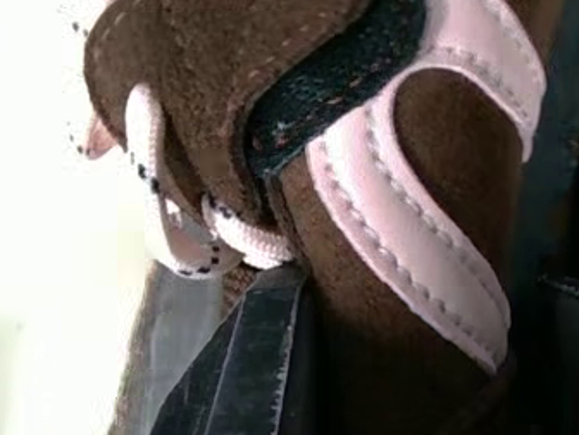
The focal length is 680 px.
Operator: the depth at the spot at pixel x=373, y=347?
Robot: About 8.0 centimeters.
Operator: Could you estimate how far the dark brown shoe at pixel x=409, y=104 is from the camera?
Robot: About 8.0 centimeters.
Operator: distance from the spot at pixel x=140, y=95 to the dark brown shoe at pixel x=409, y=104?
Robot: About 3.5 centimeters.
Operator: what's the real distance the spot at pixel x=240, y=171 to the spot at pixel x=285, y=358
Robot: About 2.7 centimeters.
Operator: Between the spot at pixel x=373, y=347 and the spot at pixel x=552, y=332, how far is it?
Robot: About 2.4 centimeters.
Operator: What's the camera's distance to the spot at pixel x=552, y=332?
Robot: About 8.4 centimeters.
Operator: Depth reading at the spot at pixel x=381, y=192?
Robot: About 8.0 centimeters.
